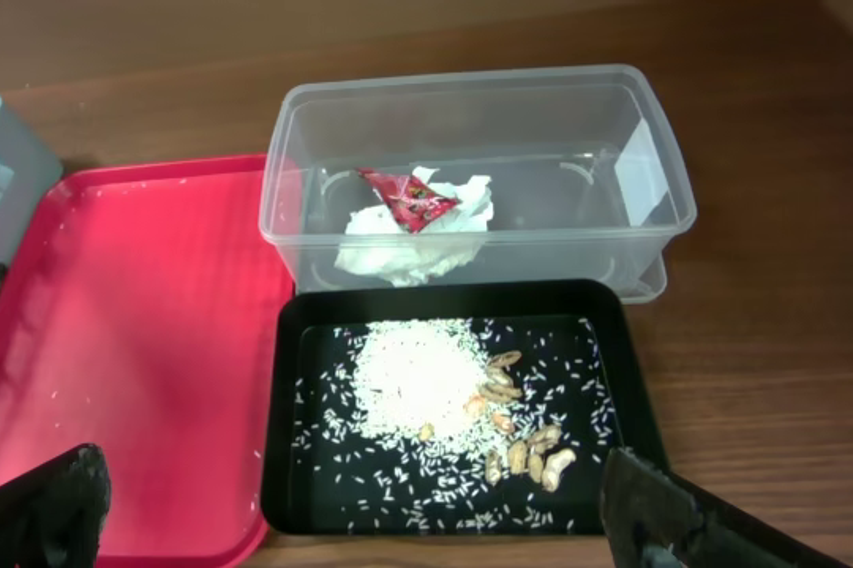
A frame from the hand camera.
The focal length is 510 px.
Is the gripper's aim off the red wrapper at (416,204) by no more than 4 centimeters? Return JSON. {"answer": false}
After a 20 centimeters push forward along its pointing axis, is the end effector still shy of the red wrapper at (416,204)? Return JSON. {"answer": true}
